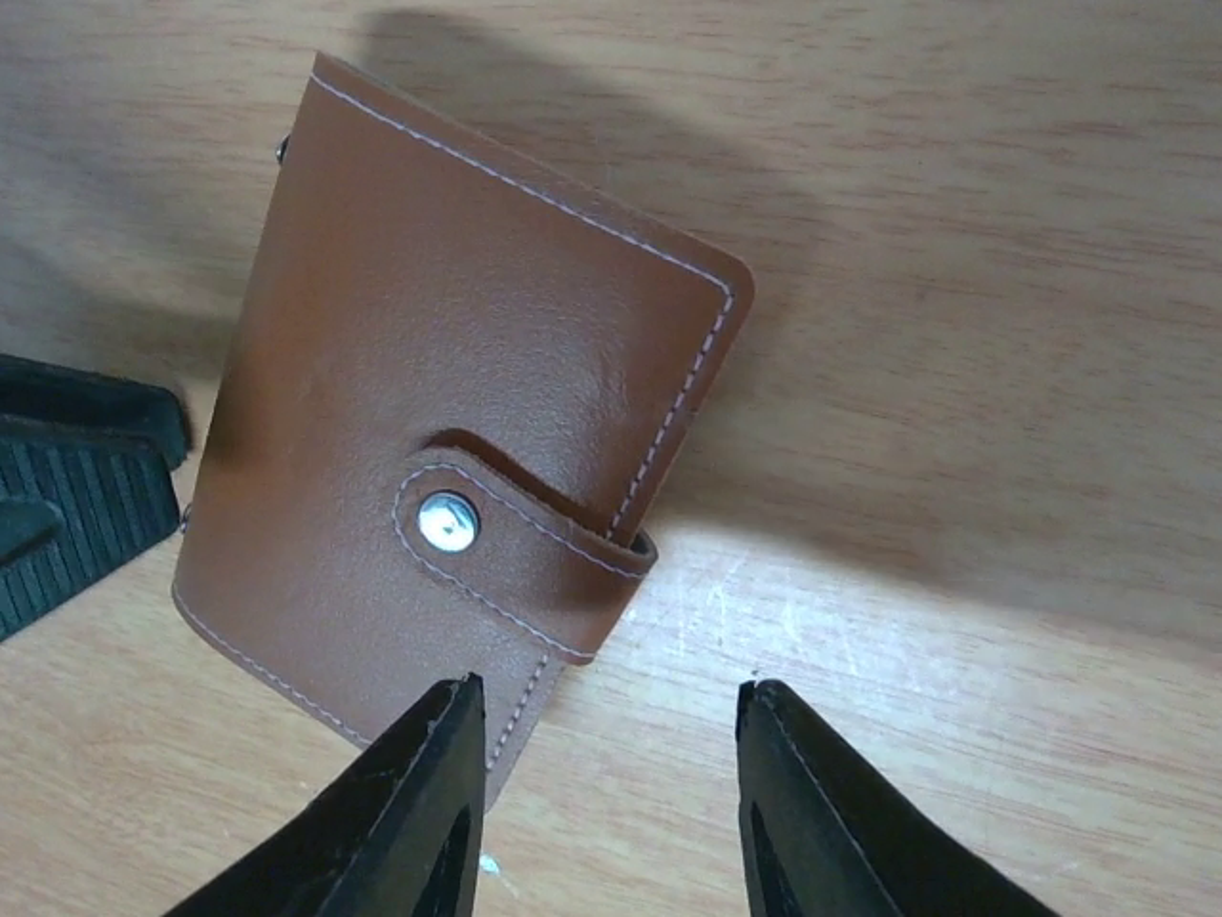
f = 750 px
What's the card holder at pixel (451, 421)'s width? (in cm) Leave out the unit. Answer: 7.7
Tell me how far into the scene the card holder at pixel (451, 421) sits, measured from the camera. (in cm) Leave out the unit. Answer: 11.0
